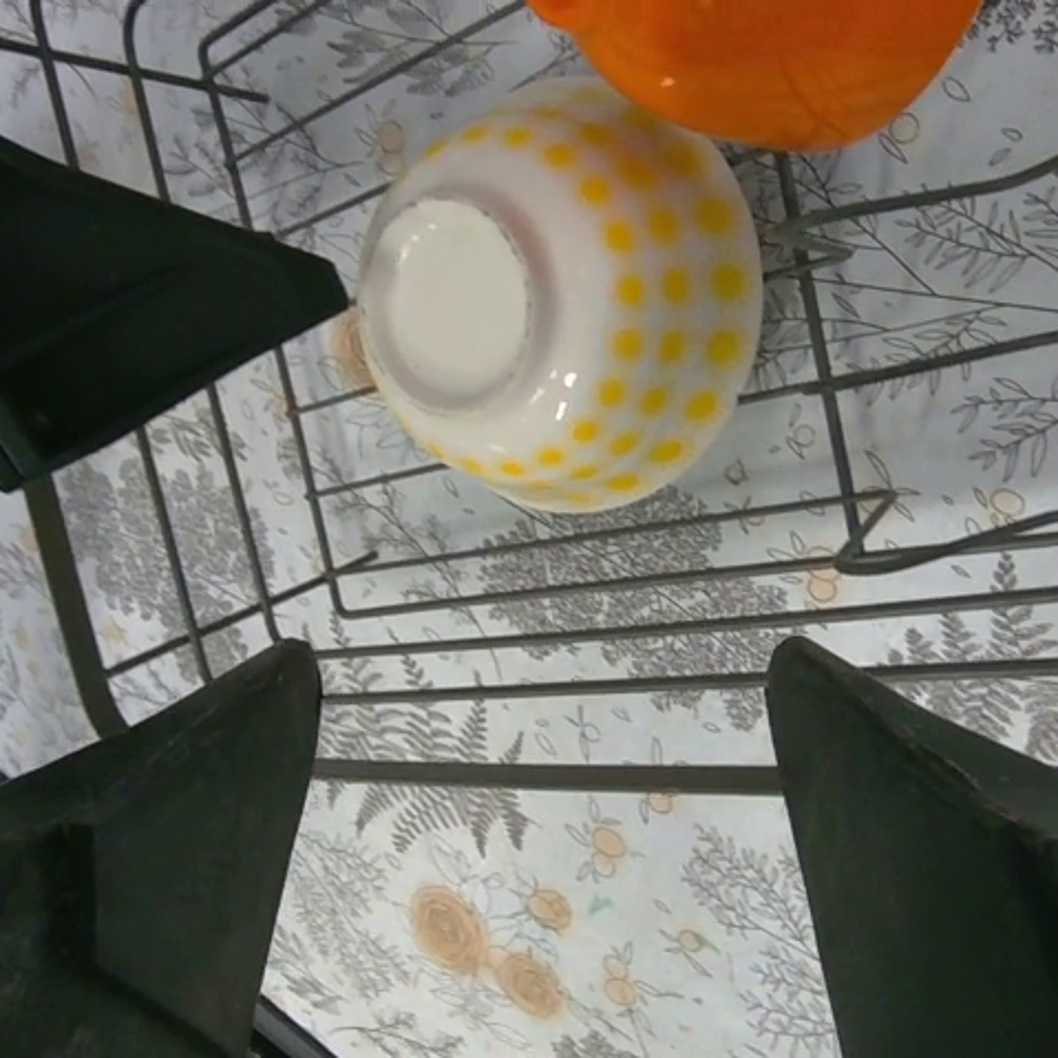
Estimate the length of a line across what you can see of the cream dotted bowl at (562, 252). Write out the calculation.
True span ≈ 10.2 cm
Opposite edges: (384, 196), (739, 391)
Span in the image = √((739 - 384)² + (391 - 196)²) = 405 px
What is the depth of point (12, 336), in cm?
19.2
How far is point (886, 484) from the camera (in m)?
0.26
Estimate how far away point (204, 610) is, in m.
0.44
